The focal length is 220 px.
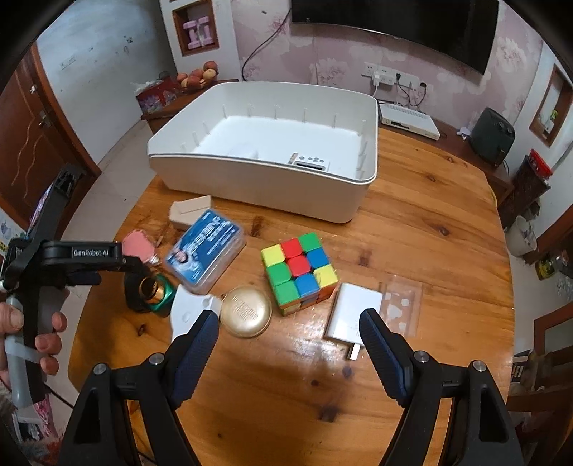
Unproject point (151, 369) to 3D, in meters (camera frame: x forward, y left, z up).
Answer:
(0.063, 0.052, -0.044)

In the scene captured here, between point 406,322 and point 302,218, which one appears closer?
point 406,322

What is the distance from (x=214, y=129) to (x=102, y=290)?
0.348 metres

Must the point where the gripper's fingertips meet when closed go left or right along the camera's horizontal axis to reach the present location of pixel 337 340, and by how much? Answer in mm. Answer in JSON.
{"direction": "right", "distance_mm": 42}

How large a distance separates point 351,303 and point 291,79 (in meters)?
1.341

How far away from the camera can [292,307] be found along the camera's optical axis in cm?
19.2

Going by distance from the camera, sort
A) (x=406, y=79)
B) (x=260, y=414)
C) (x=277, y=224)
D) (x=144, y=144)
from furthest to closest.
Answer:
1. (x=144, y=144)
2. (x=406, y=79)
3. (x=277, y=224)
4. (x=260, y=414)

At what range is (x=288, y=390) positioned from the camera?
0.181 meters

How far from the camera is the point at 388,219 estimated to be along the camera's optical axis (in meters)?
0.265

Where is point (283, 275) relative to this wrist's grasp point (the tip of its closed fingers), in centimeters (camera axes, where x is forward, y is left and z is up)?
(5.1, 0.7, 1.8)

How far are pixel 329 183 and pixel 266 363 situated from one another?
0.596 feet

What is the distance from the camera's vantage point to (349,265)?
0.238 m

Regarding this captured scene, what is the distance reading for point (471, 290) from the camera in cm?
21.6

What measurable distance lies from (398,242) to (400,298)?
7.0cm

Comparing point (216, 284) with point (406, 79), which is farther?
point (406, 79)

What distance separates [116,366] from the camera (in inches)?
7.17

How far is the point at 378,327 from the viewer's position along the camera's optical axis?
0.307ft

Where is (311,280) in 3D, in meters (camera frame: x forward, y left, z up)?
(0.178, -0.017, -0.022)

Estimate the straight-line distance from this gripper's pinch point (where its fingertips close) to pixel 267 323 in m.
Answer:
0.085

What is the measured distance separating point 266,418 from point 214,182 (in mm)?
266

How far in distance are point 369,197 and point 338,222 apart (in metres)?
0.070

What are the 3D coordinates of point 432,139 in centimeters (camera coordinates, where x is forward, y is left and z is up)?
(80.5, -68.7, 54.6)

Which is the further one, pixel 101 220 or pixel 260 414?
pixel 101 220

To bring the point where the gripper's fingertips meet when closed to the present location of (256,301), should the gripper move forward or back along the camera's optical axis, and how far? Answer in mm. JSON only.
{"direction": "forward", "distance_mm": 77}

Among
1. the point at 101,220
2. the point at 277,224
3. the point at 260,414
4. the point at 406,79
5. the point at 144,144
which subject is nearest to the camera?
the point at 260,414

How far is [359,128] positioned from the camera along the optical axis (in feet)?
1.107

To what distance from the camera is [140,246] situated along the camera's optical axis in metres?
0.238
